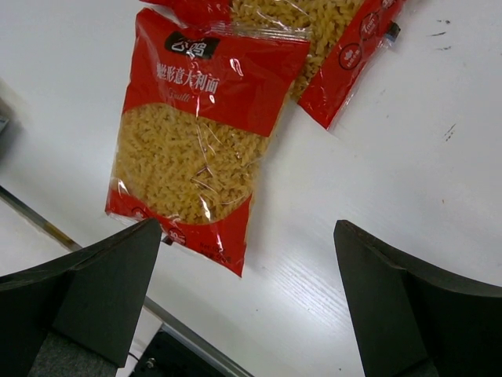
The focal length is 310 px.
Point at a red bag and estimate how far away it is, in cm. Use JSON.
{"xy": [208, 89], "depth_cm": 26.1}
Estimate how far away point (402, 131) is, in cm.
29.0
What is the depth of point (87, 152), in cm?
35.9
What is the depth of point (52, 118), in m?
0.362
